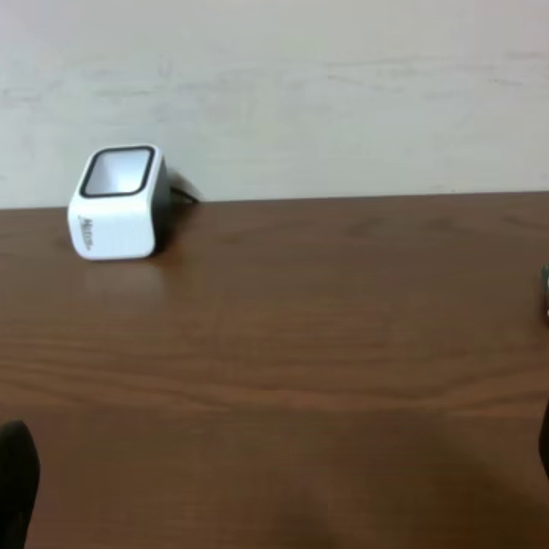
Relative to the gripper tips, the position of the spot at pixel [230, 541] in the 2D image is lower.
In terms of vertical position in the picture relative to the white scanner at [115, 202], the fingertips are further down.
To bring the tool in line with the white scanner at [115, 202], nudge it left.
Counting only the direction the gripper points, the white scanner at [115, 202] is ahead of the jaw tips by 0.409 m.
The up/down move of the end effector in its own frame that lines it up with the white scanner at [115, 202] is 0.071 m down.
